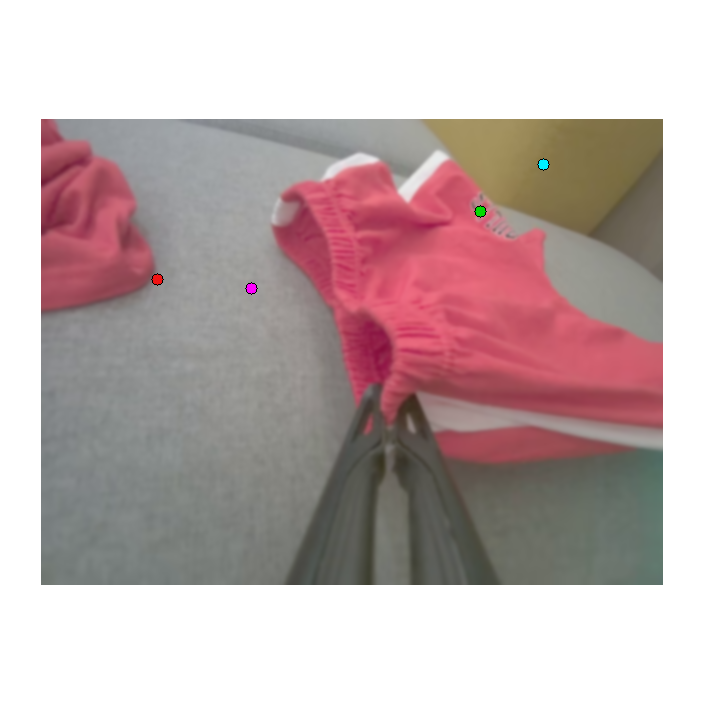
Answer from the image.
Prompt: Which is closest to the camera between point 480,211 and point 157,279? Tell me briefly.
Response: Going with point 157,279.

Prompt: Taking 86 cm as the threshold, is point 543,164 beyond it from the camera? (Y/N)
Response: N

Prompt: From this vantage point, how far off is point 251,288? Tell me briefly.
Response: Close to 18.9 cm.

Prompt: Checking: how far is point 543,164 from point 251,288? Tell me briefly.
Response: Straight line: 65.3 cm.

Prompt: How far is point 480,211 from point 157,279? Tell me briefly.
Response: Somewhere around 26.3 cm.

